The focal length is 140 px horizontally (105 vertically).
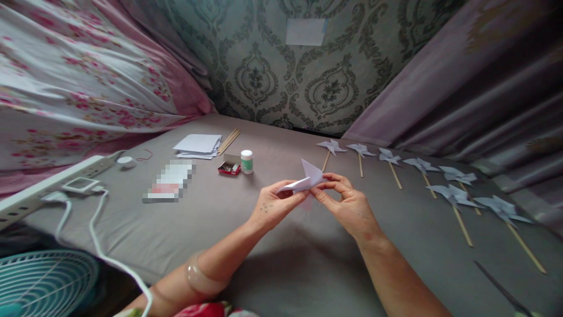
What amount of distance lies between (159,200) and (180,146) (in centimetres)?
22.4

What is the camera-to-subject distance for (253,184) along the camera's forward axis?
38.6 centimetres

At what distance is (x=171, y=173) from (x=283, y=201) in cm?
31.7

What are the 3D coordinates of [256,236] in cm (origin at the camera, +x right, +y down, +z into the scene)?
(-3.0, 14.5, 20.7)

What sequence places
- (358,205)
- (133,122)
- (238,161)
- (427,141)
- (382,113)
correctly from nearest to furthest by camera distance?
(358,205) < (238,161) < (133,122) < (382,113) < (427,141)

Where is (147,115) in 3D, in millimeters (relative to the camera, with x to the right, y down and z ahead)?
(-432, -208, 472)

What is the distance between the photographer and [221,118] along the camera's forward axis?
0.712 metres

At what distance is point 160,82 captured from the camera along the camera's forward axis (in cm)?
47.3

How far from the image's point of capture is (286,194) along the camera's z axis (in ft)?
0.882

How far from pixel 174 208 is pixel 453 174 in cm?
90.1

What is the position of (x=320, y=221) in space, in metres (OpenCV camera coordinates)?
(0.100, 0.179, 0.322)

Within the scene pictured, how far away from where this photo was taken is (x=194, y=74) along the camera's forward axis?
564mm

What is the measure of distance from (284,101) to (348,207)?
693mm

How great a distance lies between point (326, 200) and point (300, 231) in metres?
0.138

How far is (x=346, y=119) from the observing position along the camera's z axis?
68.0 centimetres

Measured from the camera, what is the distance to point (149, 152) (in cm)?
44.1

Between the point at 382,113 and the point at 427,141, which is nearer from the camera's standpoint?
the point at 382,113

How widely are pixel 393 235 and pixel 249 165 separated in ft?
1.304

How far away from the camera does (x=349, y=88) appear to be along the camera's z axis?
57.2 centimetres

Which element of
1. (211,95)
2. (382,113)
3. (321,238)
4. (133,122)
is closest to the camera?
(321,238)

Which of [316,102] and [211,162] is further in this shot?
[316,102]

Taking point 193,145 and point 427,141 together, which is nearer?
point 193,145

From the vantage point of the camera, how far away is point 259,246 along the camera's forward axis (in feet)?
0.887
